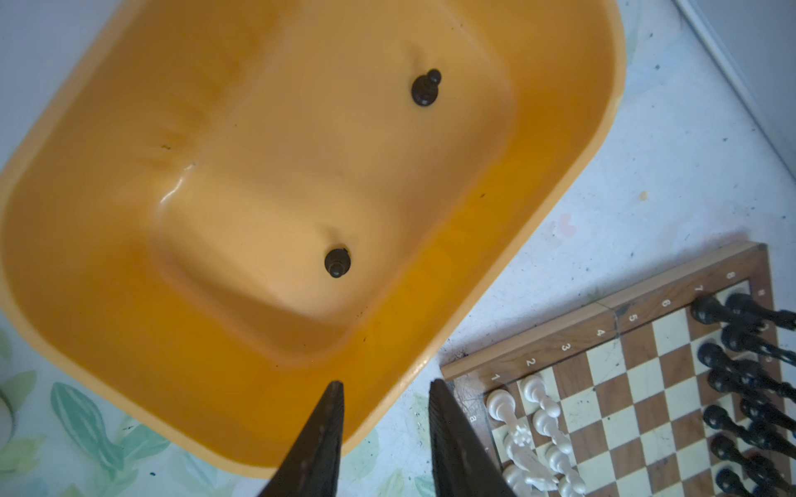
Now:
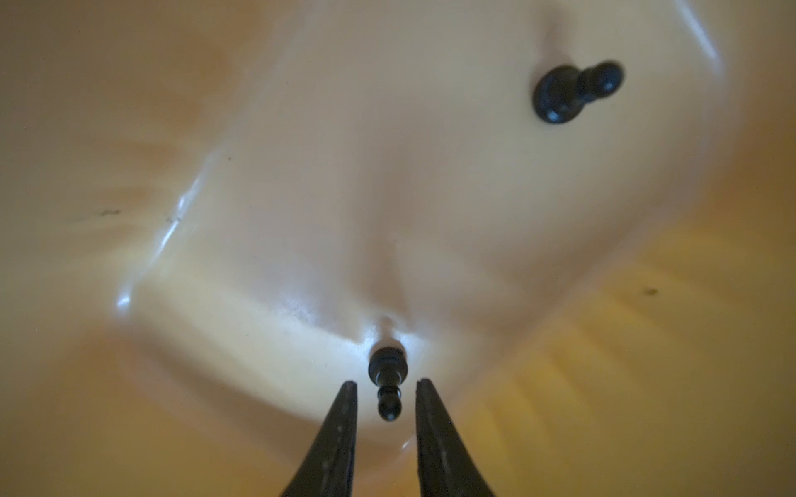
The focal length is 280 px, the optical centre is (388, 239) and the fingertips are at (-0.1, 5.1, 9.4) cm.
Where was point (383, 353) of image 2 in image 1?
[335, 251]
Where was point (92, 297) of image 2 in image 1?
[140, 212]
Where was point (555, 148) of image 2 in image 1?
[427, 120]
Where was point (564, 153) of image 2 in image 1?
[432, 122]
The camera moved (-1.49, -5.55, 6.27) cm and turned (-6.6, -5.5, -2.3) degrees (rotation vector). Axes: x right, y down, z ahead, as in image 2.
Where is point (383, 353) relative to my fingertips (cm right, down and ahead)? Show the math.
Same point in image 1: (335, 251)
Lens distortion: small
With the camera's turn undone = (335, 251) rotated by (6.6, 5.5, 2.3) degrees = (363, 217)
Shift in y = 217 - 353 = -136 px
Pixels from centre = 217 - 239 = -22 px
Depth = (focal length * move down - pixels from centre * move ahead) / shift = (280 * (-5.55) - (-22) * 6.27) / (-136) = (-1554 - (-137.94)) / (-136) = -1416.06 / (-136) = 10.4 cm
Right of the camera: about -0.2 cm
Down from the camera: about 4.0 cm
From the fingertips = (right, down, depth) - fingertips = (-0.2, 4.0, 10.4) - (-0.1, 5.1, 9.4) = (-0.1, -1.1, 1.0) cm
Between the fingers? maybe
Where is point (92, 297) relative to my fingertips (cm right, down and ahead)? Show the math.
Same point in image 1: (140, 212)
Lens distortion: small
With the camera's turn undone = (140, 212) rotated by (6.6, 5.5, 2.3) degrees = (182, 173)
Shift in y = 173 - 297 = -124 px
Pixels from centre = 173 - 239 = -66 px
Depth = (focal length * move down - pixels from centre * move ahead) / shift = (280 * (-5.55) - (-66) * 6.27) / (-124) = (-1554 - (-413.82)) / (-124) = -1140.18 / (-124) = 9.2 cm
Right of the camera = (x - centre x) * depth / focal length = (92 - 388) * 9.2 / 280 = -9.7 cm
Down from the camera = (y - centre y) * depth / focal length = (297 - 239) * 9.2 / 280 = 1.9 cm
From the fingertips = (right, down, depth) - fingertips = (-9.7, 1.9, 9.2) - (-0.1, 5.1, 9.4) = (-9.6, -3.2, -0.2) cm
Between the fingers? no
